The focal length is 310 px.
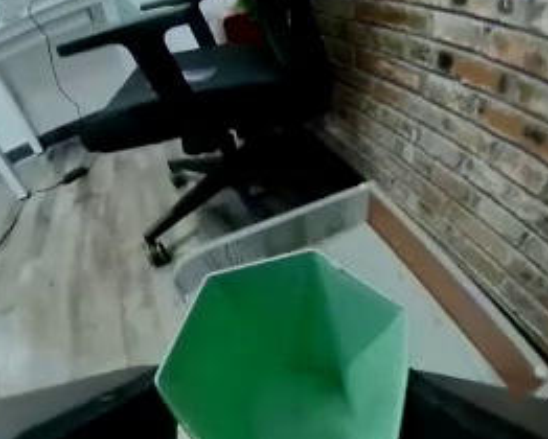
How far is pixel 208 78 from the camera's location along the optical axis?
26.76 inches

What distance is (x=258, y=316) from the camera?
9.9 centimetres

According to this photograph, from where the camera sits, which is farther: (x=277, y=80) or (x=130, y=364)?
(x=130, y=364)

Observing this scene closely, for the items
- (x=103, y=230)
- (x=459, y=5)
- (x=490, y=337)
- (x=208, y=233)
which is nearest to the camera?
(x=490, y=337)

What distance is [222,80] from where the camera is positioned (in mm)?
646

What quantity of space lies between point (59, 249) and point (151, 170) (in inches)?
19.55

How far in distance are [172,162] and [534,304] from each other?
1.165 meters

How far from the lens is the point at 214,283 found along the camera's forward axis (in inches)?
3.80

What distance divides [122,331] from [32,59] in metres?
1.595

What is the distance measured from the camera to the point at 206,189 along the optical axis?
93.6cm

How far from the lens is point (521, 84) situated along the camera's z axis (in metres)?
0.377

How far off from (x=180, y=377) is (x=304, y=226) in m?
0.345

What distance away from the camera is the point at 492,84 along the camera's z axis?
0.425m

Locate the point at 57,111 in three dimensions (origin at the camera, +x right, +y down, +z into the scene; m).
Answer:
(-1.285, -0.630, 1.636)

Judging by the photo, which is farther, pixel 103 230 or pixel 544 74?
pixel 103 230

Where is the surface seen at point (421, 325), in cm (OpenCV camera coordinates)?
(16.7, 12.1, 33.1)

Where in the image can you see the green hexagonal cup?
(281, 373)

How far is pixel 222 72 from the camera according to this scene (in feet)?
2.302
